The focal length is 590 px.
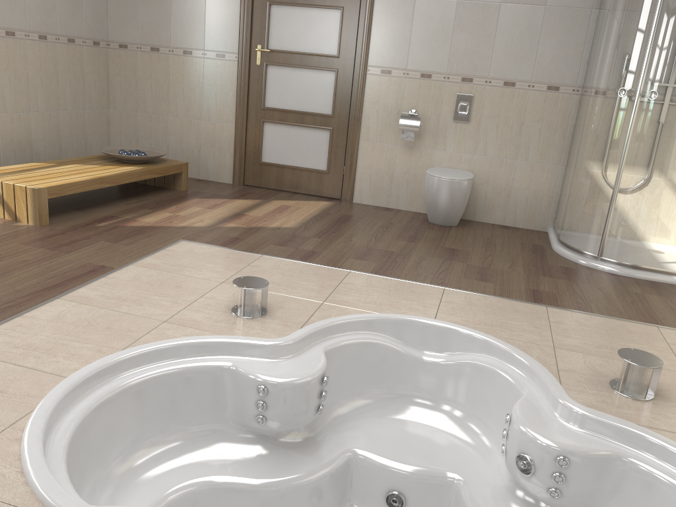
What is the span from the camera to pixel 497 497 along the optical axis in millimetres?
2077

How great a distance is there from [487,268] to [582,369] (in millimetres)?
1200

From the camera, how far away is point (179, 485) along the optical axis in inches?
78.5

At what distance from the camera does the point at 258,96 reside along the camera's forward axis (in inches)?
188

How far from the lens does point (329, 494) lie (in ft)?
7.15

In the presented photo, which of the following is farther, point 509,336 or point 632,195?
point 632,195

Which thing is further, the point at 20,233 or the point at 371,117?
the point at 371,117

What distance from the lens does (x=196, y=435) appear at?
216 centimetres

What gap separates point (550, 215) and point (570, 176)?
49 cm

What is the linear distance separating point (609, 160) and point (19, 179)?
349cm

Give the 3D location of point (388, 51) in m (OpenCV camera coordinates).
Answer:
(0.38, -1.52, 4.40)

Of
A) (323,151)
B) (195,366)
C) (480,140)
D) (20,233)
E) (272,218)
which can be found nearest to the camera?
(195,366)

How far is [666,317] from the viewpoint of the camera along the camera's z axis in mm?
2889

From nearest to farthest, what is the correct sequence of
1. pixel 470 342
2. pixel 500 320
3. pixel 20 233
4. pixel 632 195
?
1. pixel 470 342
2. pixel 500 320
3. pixel 20 233
4. pixel 632 195

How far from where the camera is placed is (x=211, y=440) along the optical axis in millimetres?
2168

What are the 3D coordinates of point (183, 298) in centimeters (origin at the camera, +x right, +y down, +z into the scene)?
(-67, 19, 254)

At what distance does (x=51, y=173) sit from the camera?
3.68 meters

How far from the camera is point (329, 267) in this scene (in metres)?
3.12

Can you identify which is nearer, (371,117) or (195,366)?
(195,366)

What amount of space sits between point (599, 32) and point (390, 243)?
1.92 meters

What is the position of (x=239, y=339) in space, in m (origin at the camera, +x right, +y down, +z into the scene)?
(-0.36, 0.32, 2.16)

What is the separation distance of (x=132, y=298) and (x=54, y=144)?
2.71 m

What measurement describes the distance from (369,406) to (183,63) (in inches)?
139
